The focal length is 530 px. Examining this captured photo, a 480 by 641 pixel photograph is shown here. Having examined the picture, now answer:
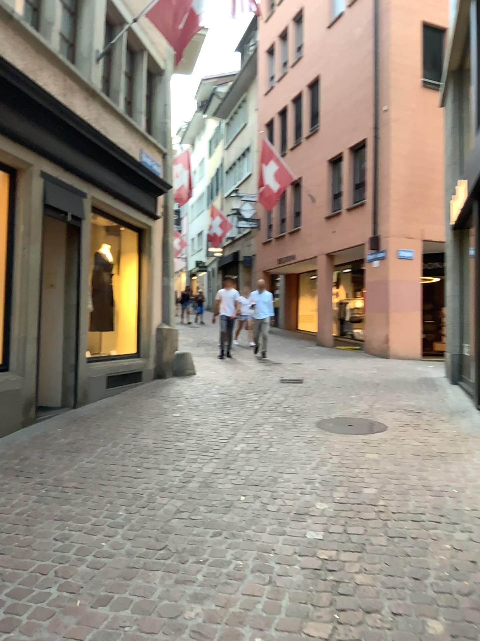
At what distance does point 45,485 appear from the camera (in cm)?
365

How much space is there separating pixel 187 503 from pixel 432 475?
1748mm

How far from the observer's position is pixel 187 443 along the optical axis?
4.77 m

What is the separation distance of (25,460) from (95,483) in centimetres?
81

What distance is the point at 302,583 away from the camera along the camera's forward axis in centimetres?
242

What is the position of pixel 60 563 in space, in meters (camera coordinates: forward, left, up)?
(2.62, 0.88, -1.22)

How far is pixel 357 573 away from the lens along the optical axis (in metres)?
2.50

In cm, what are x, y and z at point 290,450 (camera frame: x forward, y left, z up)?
(451, -43, -116)

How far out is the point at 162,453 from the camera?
4.47 meters

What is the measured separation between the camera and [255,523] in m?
3.08

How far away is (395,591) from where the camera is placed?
2.35 metres

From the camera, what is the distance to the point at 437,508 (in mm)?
3223

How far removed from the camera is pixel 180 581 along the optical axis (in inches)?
96.9

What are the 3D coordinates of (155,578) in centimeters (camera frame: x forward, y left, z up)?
(248, 39, -123)

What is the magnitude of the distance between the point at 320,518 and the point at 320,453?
130cm
